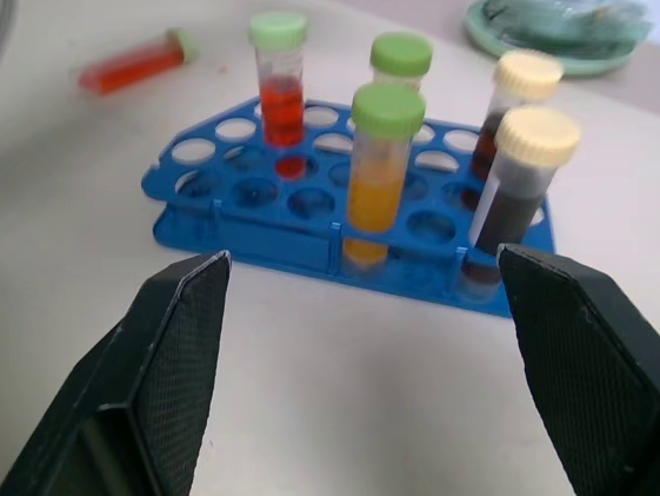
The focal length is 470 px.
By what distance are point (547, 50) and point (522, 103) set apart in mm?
317

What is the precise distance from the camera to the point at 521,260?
0.093 m

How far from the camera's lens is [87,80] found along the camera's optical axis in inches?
16.15

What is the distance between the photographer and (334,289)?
28.3 cm

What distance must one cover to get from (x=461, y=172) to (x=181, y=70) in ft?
0.998

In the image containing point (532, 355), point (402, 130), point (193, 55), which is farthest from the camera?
point (193, 55)

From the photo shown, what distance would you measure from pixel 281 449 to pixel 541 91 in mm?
220

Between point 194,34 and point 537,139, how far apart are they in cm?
43.4

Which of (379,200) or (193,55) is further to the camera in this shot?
(193,55)

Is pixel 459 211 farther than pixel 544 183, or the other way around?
pixel 459 211

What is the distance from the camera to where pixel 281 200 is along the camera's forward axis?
10.52 inches

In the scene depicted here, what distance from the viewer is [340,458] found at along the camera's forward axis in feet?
0.703

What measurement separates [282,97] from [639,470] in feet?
0.853

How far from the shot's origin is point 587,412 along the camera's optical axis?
0.071m

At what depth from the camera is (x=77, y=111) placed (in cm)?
39.2

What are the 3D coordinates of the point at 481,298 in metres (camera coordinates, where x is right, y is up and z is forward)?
(0.087, -0.029, 0.271)

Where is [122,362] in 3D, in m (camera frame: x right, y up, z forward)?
(-0.027, -0.015, 0.061)

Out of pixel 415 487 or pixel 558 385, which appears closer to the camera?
pixel 558 385

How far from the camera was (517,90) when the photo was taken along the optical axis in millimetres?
245

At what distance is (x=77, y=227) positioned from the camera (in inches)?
11.91

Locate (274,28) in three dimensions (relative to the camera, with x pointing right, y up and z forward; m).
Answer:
(-0.031, 0.122, 0.256)

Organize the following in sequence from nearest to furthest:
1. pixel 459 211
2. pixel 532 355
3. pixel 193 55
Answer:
pixel 532 355
pixel 459 211
pixel 193 55

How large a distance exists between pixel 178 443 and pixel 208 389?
0.052 ft
